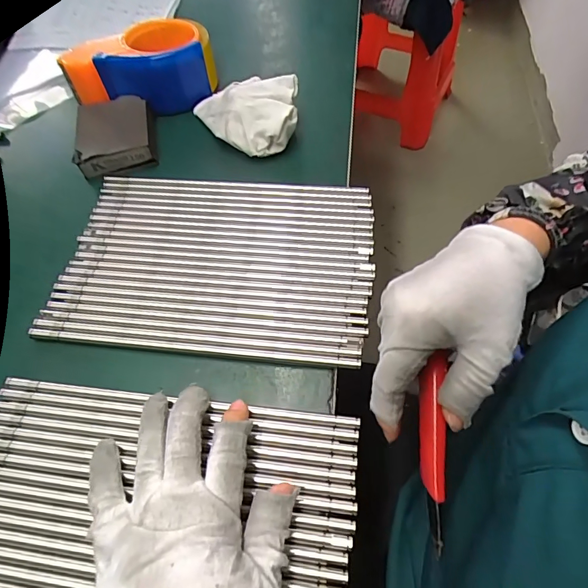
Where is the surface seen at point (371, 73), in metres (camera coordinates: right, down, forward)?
(0.291, -0.826, 1.527)

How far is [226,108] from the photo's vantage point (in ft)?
1.249

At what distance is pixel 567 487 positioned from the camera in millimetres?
157

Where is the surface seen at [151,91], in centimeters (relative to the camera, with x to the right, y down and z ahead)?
(-14.3, -20.3, 40.9)

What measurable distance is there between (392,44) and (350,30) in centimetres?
112.1

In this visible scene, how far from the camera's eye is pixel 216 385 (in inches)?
11.23

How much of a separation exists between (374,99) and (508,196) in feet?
3.805

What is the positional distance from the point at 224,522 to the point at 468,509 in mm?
137

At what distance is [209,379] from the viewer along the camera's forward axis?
0.287 metres

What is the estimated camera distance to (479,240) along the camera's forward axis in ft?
0.782

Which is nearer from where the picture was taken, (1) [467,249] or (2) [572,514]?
(2) [572,514]

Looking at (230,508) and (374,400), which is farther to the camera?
(374,400)

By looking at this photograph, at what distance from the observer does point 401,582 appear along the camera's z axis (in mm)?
306

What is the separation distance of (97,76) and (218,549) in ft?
1.364

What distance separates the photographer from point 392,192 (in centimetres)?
133.6

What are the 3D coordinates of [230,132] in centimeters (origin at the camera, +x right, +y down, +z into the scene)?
(-5.9, -15.1, 38.0)

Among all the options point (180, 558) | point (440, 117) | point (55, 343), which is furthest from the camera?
point (440, 117)

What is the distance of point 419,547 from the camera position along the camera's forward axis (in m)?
0.291

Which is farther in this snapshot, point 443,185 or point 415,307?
point 443,185

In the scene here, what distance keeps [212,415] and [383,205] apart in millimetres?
1128

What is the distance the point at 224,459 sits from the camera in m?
0.226

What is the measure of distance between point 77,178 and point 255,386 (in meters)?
0.273

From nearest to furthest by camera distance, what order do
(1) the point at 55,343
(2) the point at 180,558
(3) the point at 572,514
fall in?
(3) the point at 572,514 < (2) the point at 180,558 < (1) the point at 55,343
